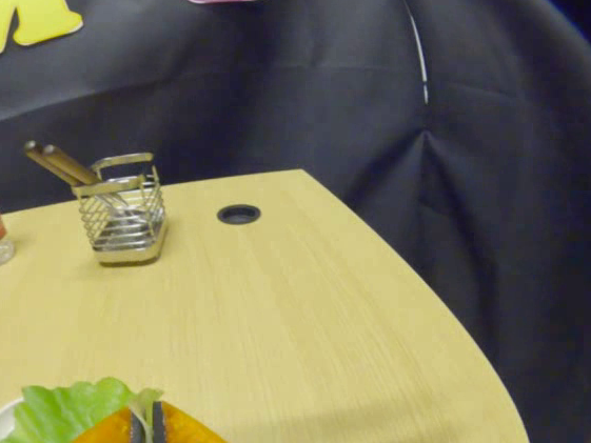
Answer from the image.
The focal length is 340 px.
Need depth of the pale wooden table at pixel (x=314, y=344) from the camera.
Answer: It's roughly 23.6 cm from the lens.
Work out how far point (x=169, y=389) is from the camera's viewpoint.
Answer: 18.4 cm, roughly.
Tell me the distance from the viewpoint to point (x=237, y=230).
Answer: About 39.8 cm.
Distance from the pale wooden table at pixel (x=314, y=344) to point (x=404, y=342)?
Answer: My estimate is 7.4 cm.
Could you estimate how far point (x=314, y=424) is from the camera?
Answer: 17.0 cm.
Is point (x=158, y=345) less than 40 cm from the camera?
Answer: yes
